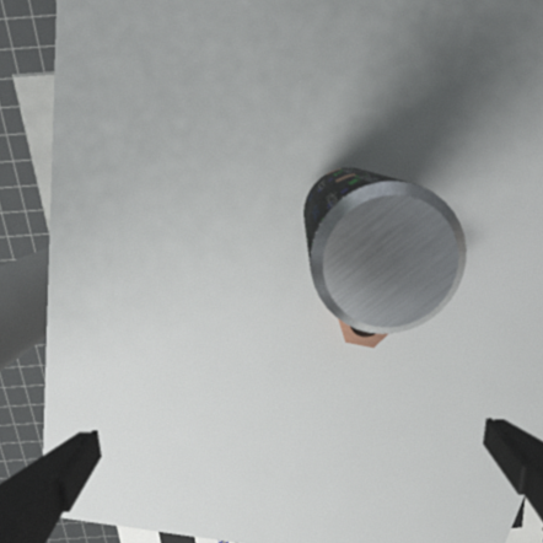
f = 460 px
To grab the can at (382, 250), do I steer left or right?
right
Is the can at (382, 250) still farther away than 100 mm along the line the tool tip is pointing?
No.
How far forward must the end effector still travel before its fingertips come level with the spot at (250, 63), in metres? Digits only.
0.195
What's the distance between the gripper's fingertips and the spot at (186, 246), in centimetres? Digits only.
20.6
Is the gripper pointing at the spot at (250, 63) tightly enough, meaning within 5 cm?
No.
